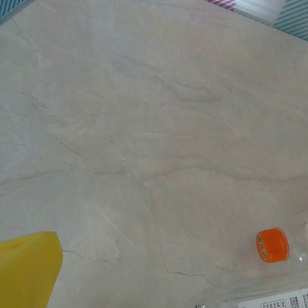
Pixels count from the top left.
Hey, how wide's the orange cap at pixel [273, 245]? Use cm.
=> Close to 3.1 centimetres.
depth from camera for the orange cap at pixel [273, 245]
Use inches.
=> 9.8 inches from the camera.
